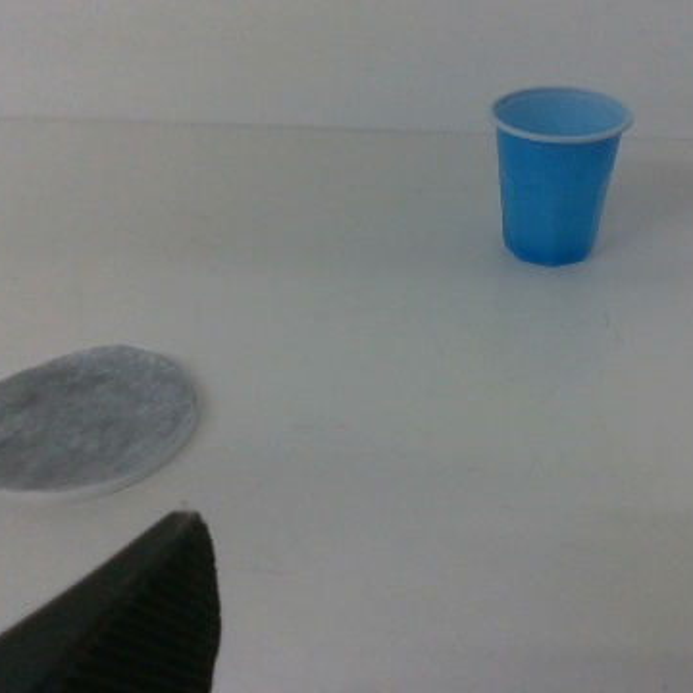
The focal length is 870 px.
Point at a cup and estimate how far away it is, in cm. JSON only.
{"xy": [555, 176], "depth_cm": 42.4}
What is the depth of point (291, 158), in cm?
58.5
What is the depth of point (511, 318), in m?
0.424
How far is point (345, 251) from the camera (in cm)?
48.0
